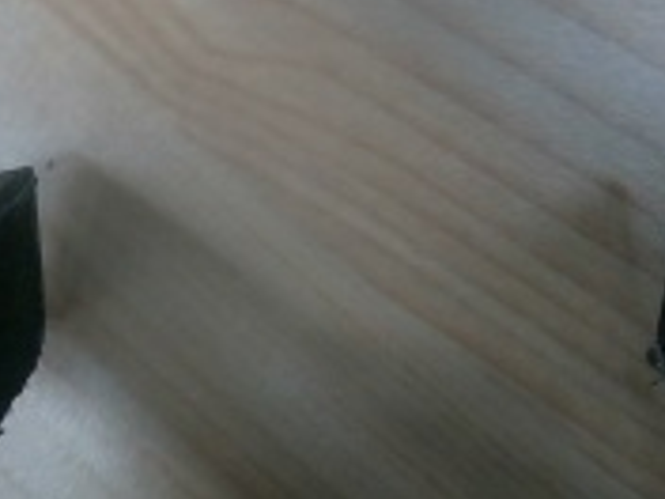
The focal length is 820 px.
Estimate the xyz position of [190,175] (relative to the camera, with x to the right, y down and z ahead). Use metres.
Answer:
(-0.018, -0.009, 0.104)

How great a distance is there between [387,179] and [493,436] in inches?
1.44

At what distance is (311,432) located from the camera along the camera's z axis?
11.0cm

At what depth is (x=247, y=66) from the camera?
0.338 ft

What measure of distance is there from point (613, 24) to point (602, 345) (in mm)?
42

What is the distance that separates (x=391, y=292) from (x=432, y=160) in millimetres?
18

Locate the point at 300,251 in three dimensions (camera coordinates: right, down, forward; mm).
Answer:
(-4, 0, 107)

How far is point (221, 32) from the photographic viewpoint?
0.10 metres

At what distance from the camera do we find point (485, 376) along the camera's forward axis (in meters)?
0.11

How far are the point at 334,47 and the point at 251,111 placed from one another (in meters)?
0.01

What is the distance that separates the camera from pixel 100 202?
10.3cm

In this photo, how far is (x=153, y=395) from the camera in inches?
4.22

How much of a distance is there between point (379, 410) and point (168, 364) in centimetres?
2.8

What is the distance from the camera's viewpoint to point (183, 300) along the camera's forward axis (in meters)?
0.11

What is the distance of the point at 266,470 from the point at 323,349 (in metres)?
0.02

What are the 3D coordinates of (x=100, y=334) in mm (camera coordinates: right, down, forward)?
(-30, 11, 106)

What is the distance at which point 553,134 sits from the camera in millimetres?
107

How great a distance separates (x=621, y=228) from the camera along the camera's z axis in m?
0.11
